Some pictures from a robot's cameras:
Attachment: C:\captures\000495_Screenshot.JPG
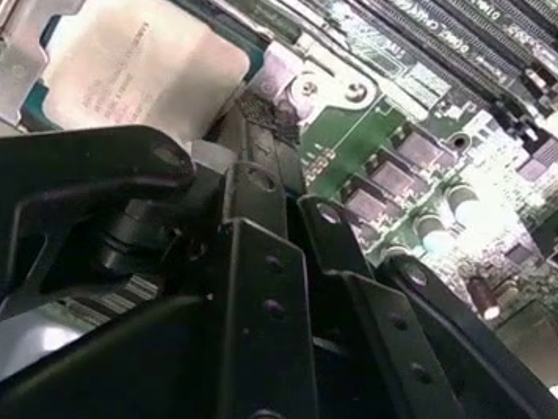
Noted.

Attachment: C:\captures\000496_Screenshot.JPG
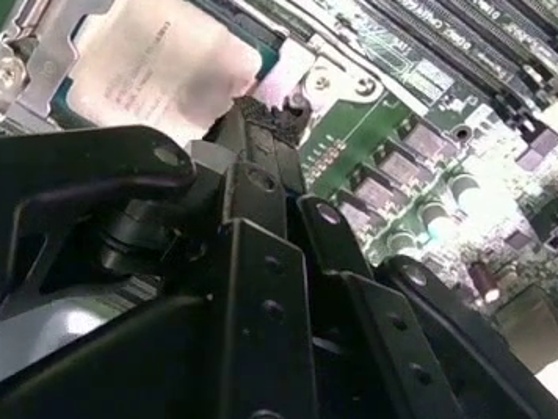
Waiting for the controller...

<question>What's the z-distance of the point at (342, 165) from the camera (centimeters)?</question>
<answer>18.5 cm.</answer>
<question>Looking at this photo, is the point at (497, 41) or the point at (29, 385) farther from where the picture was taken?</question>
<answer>The point at (497, 41).</answer>
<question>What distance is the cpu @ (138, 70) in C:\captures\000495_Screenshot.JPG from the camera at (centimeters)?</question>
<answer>14.6 cm.</answer>
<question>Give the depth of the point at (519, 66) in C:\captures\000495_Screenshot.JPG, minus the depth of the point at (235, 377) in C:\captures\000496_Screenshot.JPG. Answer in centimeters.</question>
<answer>8.6 cm.</answer>
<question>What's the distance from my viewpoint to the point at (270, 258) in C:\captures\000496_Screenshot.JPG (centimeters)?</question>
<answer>9.4 cm.</answer>
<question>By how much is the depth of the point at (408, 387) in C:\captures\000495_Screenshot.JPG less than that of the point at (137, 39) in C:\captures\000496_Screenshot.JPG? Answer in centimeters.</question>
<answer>7.0 cm.</answer>
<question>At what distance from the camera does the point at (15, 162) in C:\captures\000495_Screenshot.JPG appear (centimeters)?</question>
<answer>8.4 cm.</answer>
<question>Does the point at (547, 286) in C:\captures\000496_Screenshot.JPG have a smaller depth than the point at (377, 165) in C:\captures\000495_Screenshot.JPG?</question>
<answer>No.</answer>
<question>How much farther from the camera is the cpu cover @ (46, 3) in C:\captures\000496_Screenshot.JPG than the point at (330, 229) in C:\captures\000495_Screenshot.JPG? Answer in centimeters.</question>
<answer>2.6 cm.</answer>
